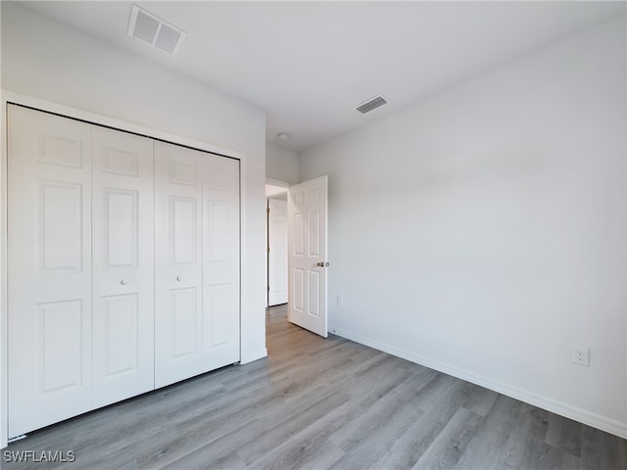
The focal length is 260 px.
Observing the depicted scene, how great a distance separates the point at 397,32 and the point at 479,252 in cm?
179

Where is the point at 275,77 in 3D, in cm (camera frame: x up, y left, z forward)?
(136, 33, 228)

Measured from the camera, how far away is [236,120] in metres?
2.58

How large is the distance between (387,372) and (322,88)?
8.88ft

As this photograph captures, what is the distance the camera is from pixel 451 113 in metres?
2.42

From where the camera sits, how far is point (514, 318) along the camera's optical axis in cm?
204

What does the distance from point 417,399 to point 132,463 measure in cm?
187

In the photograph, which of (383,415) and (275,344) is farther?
(275,344)

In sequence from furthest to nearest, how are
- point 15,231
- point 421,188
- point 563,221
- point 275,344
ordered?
point 275,344
point 421,188
point 563,221
point 15,231

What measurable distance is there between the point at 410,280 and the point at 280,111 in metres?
2.26

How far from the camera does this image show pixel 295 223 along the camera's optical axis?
12.4 feet

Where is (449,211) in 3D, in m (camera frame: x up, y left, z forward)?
(0.21, -1.25, 2.42)

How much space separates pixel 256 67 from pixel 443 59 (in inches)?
58.1

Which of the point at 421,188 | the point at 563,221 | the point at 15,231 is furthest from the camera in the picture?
the point at 421,188

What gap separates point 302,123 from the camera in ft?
10.3

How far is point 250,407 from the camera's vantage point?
1902mm

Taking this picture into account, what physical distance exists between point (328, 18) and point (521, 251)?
7.03 feet

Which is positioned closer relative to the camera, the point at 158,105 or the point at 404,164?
the point at 158,105

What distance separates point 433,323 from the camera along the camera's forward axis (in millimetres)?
2525

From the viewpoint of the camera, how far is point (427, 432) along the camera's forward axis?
5.50 feet

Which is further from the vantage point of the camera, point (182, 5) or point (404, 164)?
point (404, 164)

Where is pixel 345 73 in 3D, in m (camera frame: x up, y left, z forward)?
(1.36, -0.27, 2.22)

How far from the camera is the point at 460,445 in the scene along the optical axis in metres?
1.57
